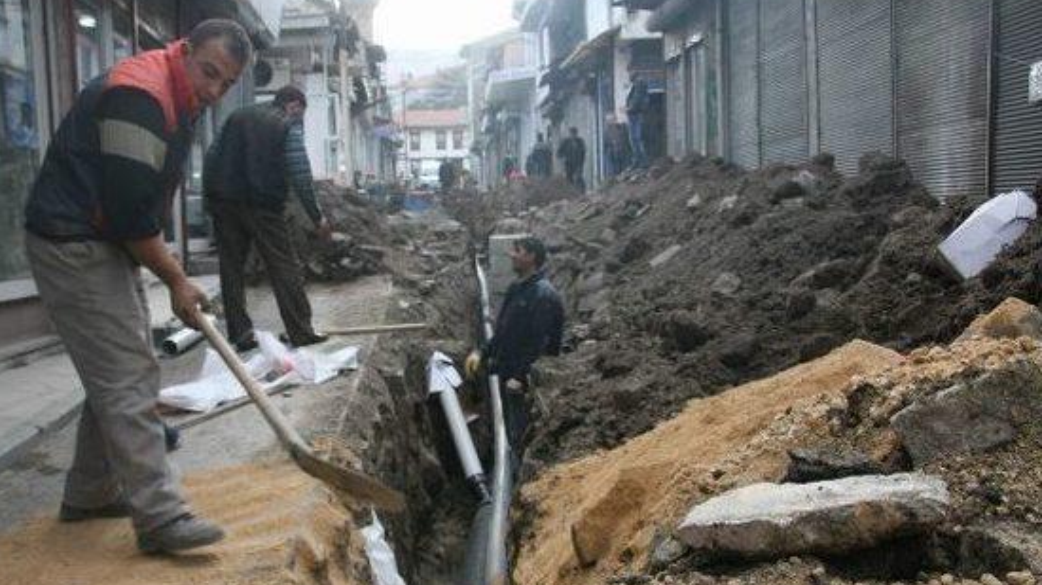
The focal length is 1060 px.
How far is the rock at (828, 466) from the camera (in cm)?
306.2
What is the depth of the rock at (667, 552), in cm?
300.1
